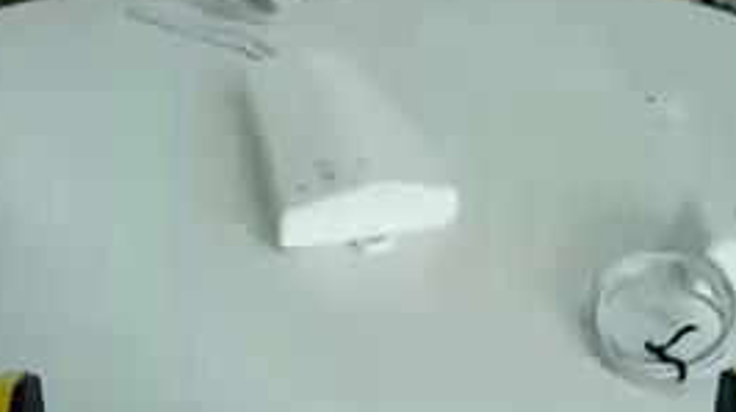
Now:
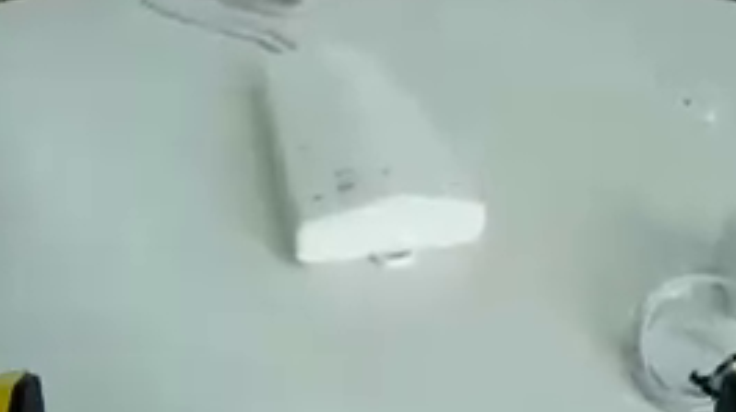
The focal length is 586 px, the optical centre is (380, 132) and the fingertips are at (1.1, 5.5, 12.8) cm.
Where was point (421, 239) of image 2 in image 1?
[398, 224]
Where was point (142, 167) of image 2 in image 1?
[132, 166]
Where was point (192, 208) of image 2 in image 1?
[181, 203]
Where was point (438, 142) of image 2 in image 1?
[412, 139]
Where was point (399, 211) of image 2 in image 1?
[376, 197]
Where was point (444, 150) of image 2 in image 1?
[418, 147]
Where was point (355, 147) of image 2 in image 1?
[334, 142]
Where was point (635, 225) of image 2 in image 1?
[599, 212]
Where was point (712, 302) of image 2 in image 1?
[668, 279]
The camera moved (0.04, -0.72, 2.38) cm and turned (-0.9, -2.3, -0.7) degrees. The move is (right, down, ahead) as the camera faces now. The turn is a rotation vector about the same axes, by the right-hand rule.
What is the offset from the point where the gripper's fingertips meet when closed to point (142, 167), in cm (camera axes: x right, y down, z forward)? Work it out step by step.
In image 1: (132, 166)
Lens distortion: too large to triangulate
Depth by eye ~ 32.9 cm
Right of the camera ~ -14.2 cm
Down from the camera ~ 2.1 cm
Offset = (right, down, depth) - fingertips = (-14.2, 2.1, 32.9) - (1.1, 5.5, 12.8) = (-15.3, -3.4, 20.1) cm
If I closed now, would that point be between the fingertips? no
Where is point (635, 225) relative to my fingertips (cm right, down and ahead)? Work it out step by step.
In image 1: (599, 212)
Lens distortion: too large to triangulate
Depth by eye ~ 30.2 cm
Right of the camera ~ 14.2 cm
Down from the camera ~ 5.2 cm
Offset = (right, down, depth) - fingertips = (14.2, 5.2, 30.2) - (1.1, 5.5, 12.8) = (13.1, -0.3, 17.4) cm
If I closed now, would that point be between the fingertips? no
